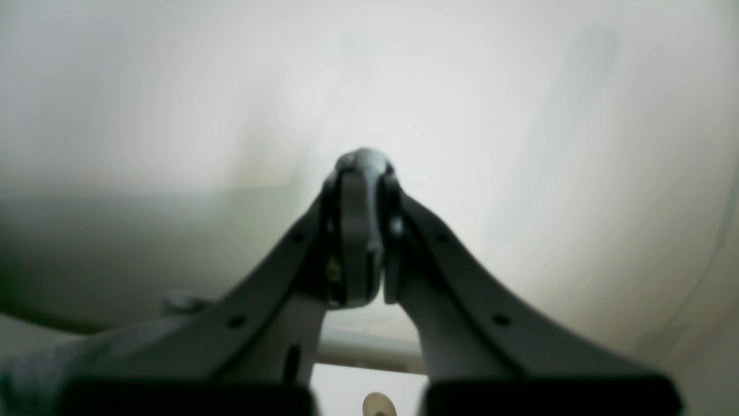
Depth to pixel (523, 341), please. 2.1 inches
What's the range from the camera to pixel (486, 333)? 2.2 inches
Need depth of pixel (187, 354) from the camera. 2.0 inches
please estimate depth for pixel (462, 295) 2.6 inches
Does pixel (200, 338) sit beyond the 4.1 inches mark from the camera? (Y/N) N
